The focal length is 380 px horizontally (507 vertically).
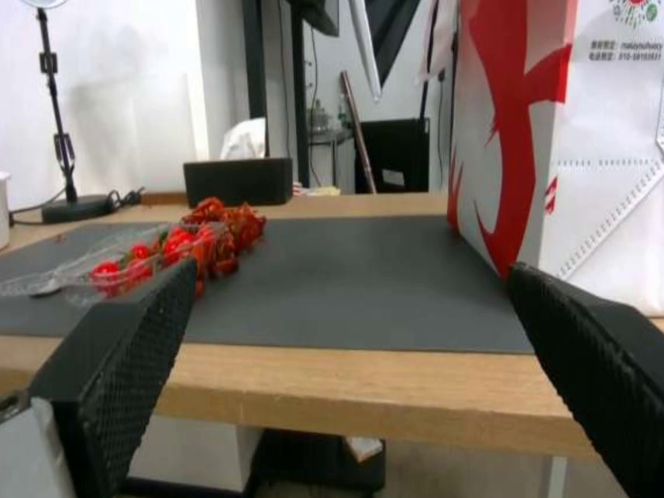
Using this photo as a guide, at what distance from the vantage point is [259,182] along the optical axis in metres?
0.828

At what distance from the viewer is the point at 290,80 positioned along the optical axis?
1386 millimetres

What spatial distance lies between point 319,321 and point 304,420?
0.095 m

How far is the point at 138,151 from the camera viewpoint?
38.54 inches

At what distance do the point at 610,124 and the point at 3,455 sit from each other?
36.6 centimetres

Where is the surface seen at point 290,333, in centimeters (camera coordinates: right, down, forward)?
(-3.6, 5.5, 32.6)

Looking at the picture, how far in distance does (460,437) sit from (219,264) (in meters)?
0.318

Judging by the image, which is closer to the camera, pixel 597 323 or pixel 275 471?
pixel 597 323

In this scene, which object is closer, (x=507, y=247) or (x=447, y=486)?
(x=507, y=247)

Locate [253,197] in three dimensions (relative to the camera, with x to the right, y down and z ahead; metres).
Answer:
(-0.174, -0.087, 0.837)

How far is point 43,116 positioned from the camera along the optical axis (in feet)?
3.314

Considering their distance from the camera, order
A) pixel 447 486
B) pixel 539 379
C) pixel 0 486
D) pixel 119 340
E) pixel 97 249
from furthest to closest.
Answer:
pixel 447 486, pixel 97 249, pixel 539 379, pixel 119 340, pixel 0 486

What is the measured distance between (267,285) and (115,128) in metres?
0.794

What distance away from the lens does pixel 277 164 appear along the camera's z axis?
0.817m

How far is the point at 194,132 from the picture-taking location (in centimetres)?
93.3

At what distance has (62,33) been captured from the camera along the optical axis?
3.137 feet

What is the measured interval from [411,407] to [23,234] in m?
0.839

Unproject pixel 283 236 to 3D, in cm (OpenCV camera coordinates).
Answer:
(-7.7, -1.5, 60.2)

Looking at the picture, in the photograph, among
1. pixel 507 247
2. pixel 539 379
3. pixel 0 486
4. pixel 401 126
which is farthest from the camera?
pixel 401 126

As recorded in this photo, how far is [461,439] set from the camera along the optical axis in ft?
0.772

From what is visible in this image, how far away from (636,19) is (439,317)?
218mm

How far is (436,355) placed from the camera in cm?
28.5

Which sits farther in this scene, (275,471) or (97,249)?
(275,471)
